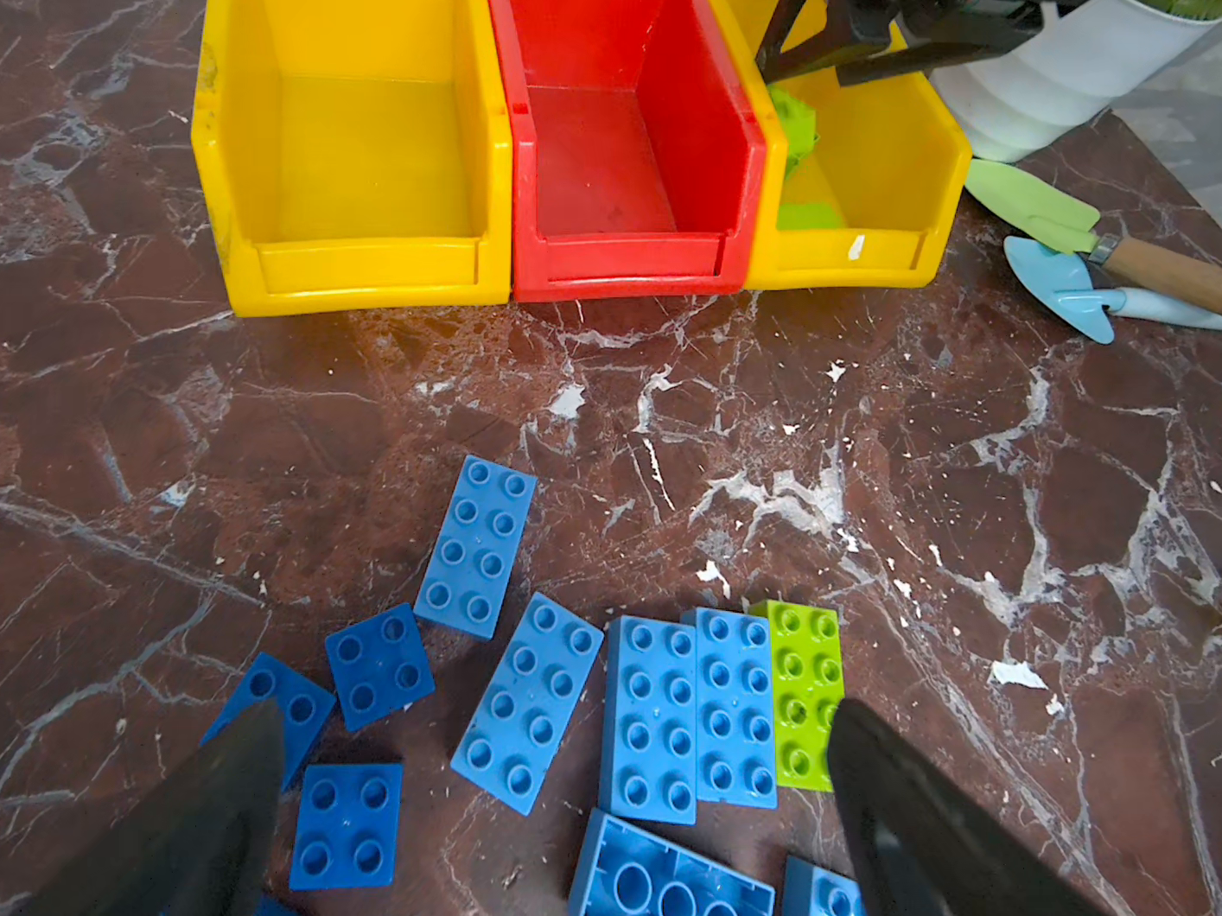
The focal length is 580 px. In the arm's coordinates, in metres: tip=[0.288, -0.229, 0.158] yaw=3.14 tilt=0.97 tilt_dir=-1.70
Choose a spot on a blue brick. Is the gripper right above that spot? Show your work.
Blue brick: pixel (519, 722)
Going straight down, the gripper lands at: (485, 740)
Gap right in the image ~ 0.012 m
Gap up in the image ~ 0.005 m
Image right, in the arm's axes = (cos(yaw), sin(yaw)) = (cos(3.14), sin(3.14)) = (-1.000, 0.002)
Image up, in the arm's axes = (-sin(yaw), cos(yaw)) = (-0.002, -1.000)
Move = gap right * image right + gap up * image up = 0.012 * (-1.000, 0.002) + 0.005 * (-0.002, -1.000) = (-0.012, -0.005) m
New position = tip + move = (0.288, -0.229) + (-0.012, -0.005) = (0.276, -0.234) m
Distance to move = sqrt((-0.012)**2 + (-0.005)**2) = 0.013 m
Lined up (within 0.02 m)? 0.013 < 0.02, so yes
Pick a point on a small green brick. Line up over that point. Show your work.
Small green brick: pixel (808, 664)
Going straight down, the gripper lands at: (485, 740)
Gap right in the image ~ 0.131 m
Gap up in the image ~ 0.024 m
Image right, in the arm's axes = (cos(yaw), sin(yaw)) = (cos(3.14), sin(3.14)) = (-1.000, 0.002)
Image up, in the arm's axes = (-sin(yaw), cos(yaw)) = (-0.002, -1.000)
Move = gap right * image right + gap up * image up = 0.131 * (-1.000, 0.002) + 0.024 * (-0.002, -1.000) = (-0.131, -0.024) m
New position = tip + move = (0.288, -0.229) + (-0.131, -0.024) = (0.157, -0.253) m
Distance to move = sqrt((-0.131)**2 + (-0.024)**2) = 0.133 m
Lined up before the move (within 0.02 m)? 0.133 >= 0.02, so no
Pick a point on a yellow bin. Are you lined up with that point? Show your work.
Yellow bin: pixel (353, 132)
Going straight down, the gripper lands at: (485, 740)
Gap right in the image ~ -0.087 m
Gap up in the image ~ 0.285 m
Image right, in the arm's axes = (cos(yaw), sin(yaw)) = (cos(3.14), sin(3.14)) = (-1.000, 0.002)
Image up, in the arm's axes = (-sin(yaw), cos(yaw)) = (-0.002, -1.000)
Move = gap right * image right + gap up * image up = -0.087 * (-1.000, 0.002) + 0.285 * (-0.002, -1.000) = (0.086, -0.285) m
New position = tip + move = (0.288, -0.229) + (0.086, -0.285) = (0.374, -0.514) m
Distance to move = sqrt(0.086**2 + (-0.285)**2) = 0.298 m
Lined up (within 0.02 m)? 0.298 >= 0.02, so no
